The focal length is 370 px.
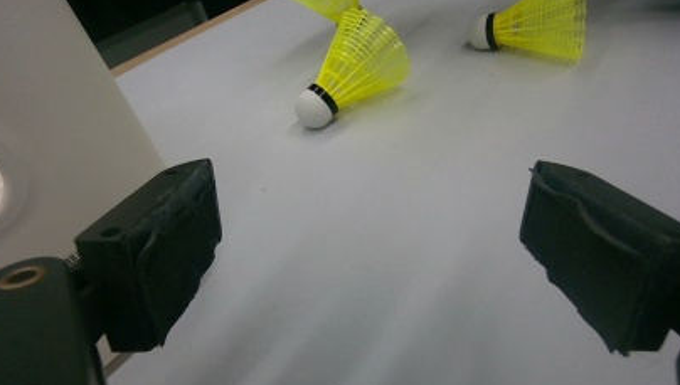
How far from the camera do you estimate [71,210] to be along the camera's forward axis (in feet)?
0.43

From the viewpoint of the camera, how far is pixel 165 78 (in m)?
0.37

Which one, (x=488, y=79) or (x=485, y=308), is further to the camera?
(x=488, y=79)

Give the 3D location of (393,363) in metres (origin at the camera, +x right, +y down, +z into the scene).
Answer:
(0.019, 0.063, 0.132)

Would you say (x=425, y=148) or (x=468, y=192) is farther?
(x=425, y=148)

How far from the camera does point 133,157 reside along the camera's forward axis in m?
0.14

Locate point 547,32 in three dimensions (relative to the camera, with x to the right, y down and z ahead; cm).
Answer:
(14.8, -11.4, 25.6)

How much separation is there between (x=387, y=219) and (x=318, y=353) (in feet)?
0.24

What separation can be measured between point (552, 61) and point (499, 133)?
0.344 feet

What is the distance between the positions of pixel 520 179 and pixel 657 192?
59 mm

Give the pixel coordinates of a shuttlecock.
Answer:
(327, 0)

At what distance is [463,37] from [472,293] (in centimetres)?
26.2

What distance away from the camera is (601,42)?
28.2 cm

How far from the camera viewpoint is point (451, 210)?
0.595ft

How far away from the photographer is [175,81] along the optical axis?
0.36 m

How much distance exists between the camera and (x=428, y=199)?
19.0 centimetres

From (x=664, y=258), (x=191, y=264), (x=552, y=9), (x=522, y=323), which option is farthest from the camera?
(x=552, y=9)

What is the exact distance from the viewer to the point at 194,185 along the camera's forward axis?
87 millimetres
